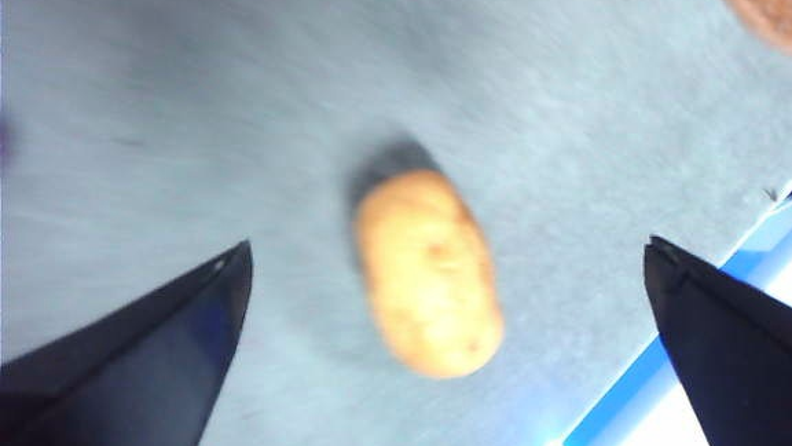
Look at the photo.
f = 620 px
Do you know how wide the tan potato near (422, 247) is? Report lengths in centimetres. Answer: 5.7 centimetres
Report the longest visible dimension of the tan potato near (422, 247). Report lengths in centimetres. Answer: 9.4 centimetres
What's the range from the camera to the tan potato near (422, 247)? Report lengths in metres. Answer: 0.271 metres
